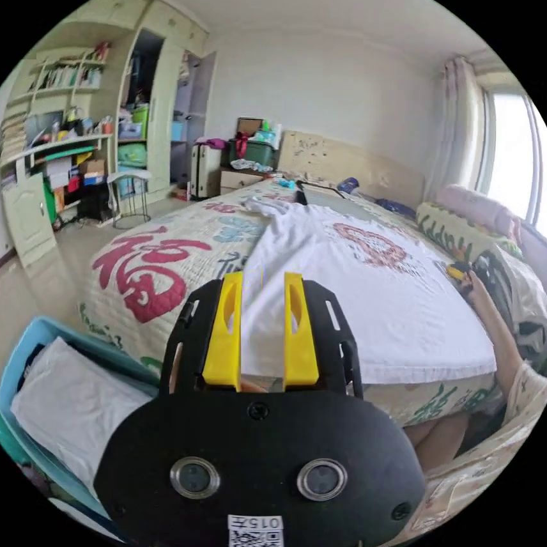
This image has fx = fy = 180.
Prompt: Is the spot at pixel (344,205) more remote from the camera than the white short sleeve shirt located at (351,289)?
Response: Yes.

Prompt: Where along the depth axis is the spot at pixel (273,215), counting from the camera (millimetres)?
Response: Close to 716 mm.

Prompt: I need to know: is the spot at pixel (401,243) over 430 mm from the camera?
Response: Yes.

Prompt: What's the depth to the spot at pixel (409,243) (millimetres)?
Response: Its depth is about 851 mm.

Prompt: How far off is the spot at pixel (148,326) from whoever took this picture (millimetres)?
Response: I'd say 284 mm.

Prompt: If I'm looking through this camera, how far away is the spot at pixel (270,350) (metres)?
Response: The camera is 0.279 m from the spot at pixel (270,350).

